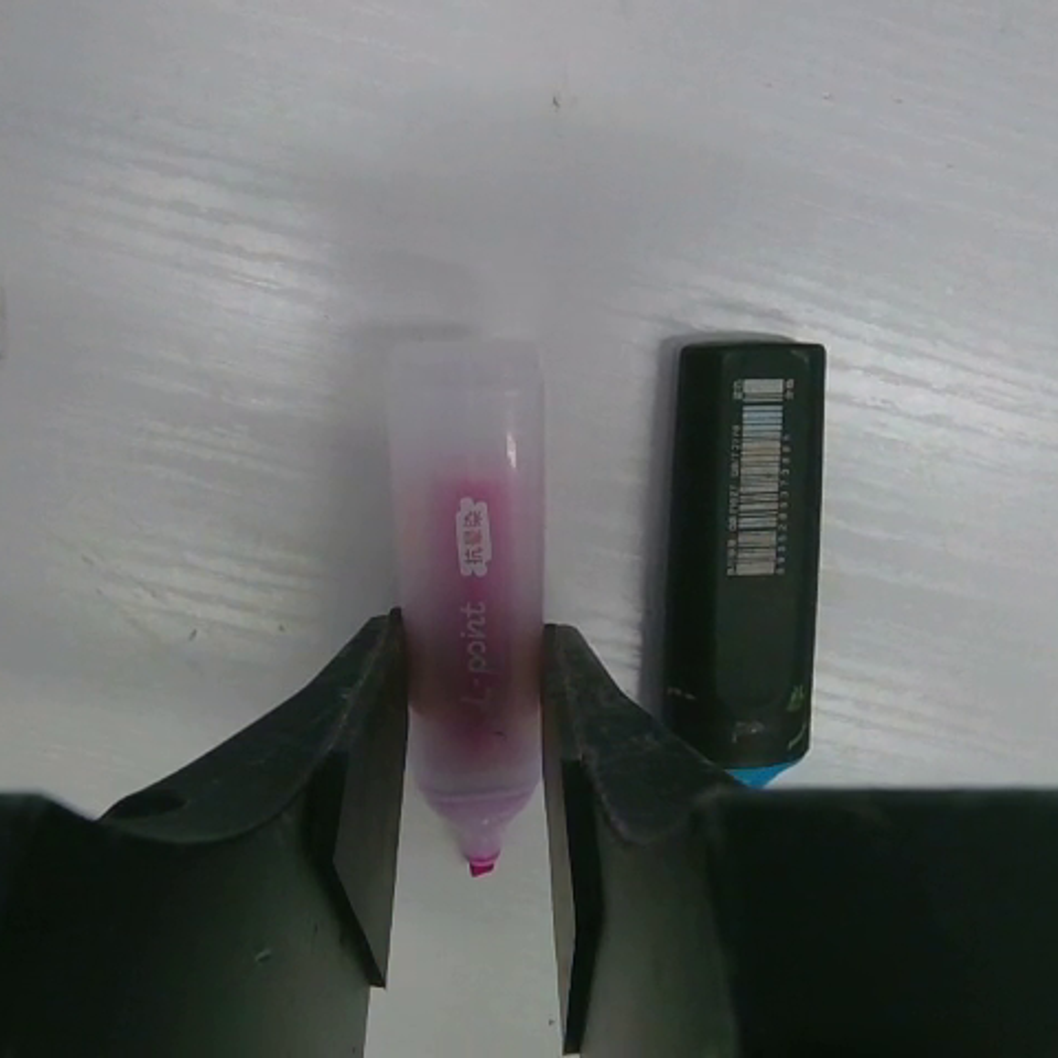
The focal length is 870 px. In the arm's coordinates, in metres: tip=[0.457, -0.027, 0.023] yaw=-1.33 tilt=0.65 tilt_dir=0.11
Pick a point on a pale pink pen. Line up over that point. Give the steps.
Pale pink pen: at (463, 397)
Going straight down, the gripper lands at: (477, 635)
Gap right in the picture ≈ -0.003 m
Gap up in the picture ≈ 0.042 m
Picture right, in the arm's axes = (cos(yaw), sin(yaw)) = (cos(-1.33), sin(-1.33)) = (0.238, -0.971)
Picture up, in the arm's axes = (-sin(yaw), cos(yaw)) = (0.971, 0.238)
Move = gap right × picture right + gap up × picture up = -0.003 × (0.238, -0.971) + 0.042 × (0.971, 0.238) = (0.040, 0.013) m
New position = tip + move = (0.457, -0.027) + (0.040, 0.013) = (0.497, -0.014) m
Length of the move = √(0.040² + 0.013²) = 0.042 m
Lined up before moving (within 0.02 m)? 0.042 ≥ 0.02, so no
